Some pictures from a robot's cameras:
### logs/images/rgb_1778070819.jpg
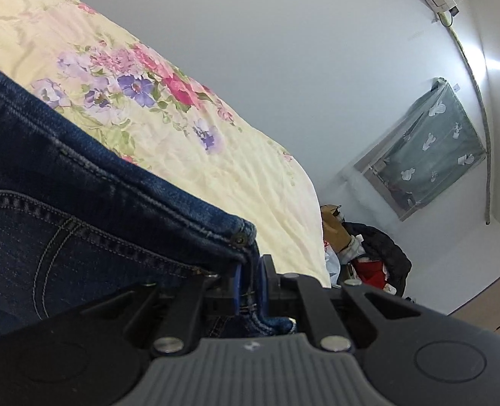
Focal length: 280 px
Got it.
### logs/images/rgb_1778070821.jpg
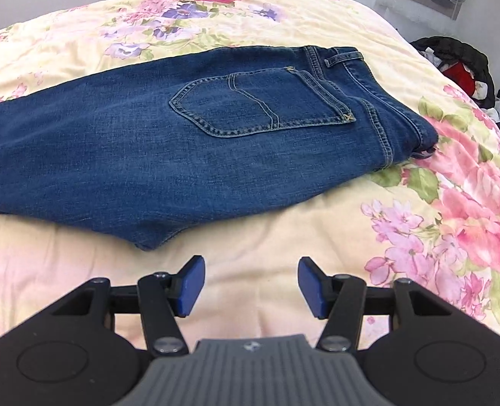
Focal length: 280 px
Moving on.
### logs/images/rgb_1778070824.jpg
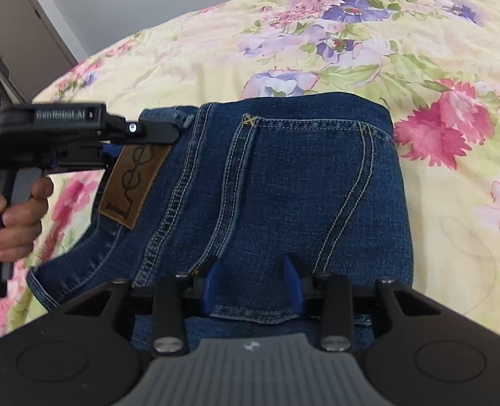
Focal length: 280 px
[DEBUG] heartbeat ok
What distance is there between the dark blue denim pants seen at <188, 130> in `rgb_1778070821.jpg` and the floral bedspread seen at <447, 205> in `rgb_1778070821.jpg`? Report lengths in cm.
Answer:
Around 27 cm.
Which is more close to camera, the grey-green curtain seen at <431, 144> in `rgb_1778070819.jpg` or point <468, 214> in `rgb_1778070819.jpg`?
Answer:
The grey-green curtain seen at <431, 144> in `rgb_1778070819.jpg` sits closer.
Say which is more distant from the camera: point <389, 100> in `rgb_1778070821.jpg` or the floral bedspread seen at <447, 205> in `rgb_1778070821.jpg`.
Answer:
Point <389, 100> in `rgb_1778070821.jpg`, it's more distant.
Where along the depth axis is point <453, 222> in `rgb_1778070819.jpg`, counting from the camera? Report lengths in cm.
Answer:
225 cm from the camera.
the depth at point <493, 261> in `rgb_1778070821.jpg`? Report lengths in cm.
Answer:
About 19 cm from the camera.
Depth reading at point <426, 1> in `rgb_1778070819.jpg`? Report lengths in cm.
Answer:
131 cm.
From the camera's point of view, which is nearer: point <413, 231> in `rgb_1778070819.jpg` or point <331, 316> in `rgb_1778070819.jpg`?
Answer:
Looks like point <331, 316> in `rgb_1778070819.jpg`.
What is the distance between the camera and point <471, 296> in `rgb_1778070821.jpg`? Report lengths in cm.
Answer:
Roughly 17 cm from the viewpoint.
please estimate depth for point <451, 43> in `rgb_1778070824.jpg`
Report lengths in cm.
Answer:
Depth: 22 cm.
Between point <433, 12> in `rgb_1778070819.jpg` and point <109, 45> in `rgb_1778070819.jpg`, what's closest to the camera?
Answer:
It's point <109, 45> in `rgb_1778070819.jpg`.
